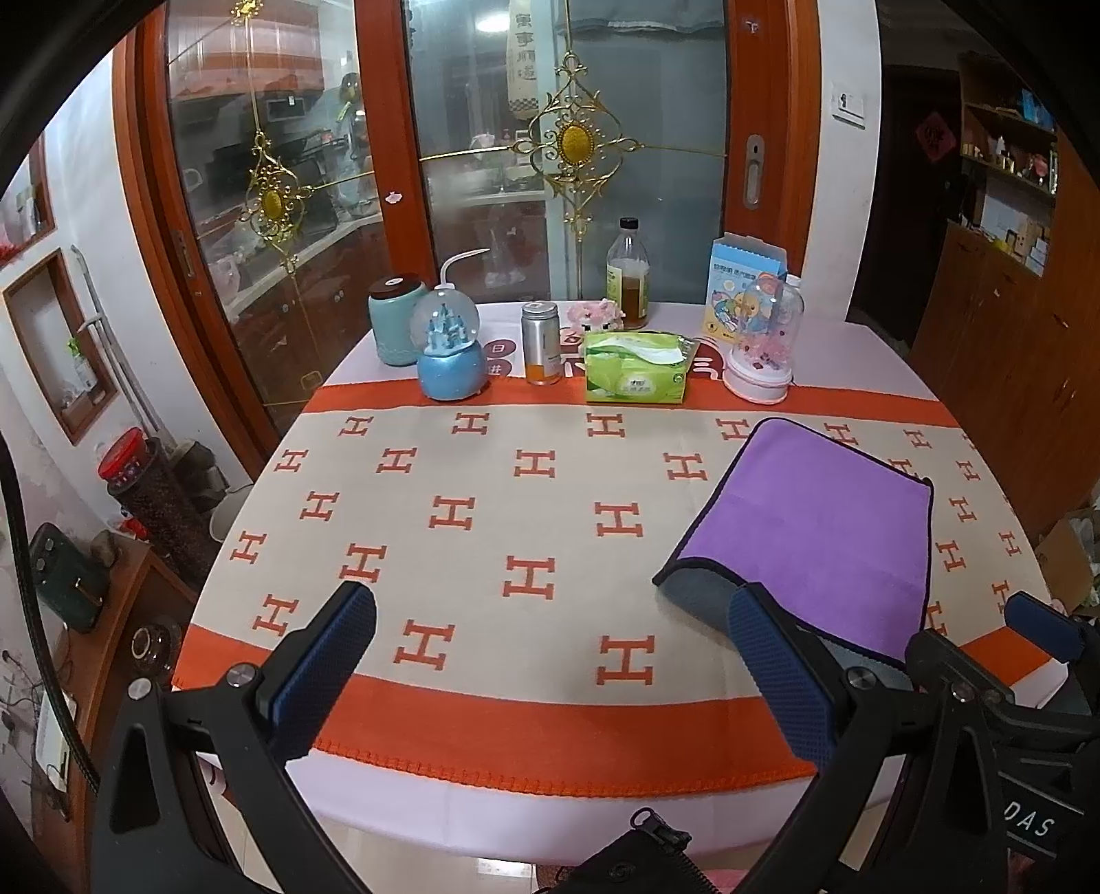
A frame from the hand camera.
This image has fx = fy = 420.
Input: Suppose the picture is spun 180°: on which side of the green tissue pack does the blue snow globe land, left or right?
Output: right
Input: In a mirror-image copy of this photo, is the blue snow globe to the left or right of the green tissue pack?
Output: right
